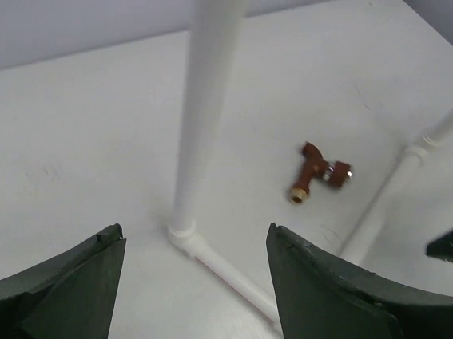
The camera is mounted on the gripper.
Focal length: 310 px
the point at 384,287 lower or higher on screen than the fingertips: Lower.
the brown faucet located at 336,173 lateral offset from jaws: 20.2 centimetres to the right.
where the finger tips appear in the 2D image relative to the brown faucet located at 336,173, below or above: Below.
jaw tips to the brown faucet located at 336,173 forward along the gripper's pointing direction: 23.5 centimetres.
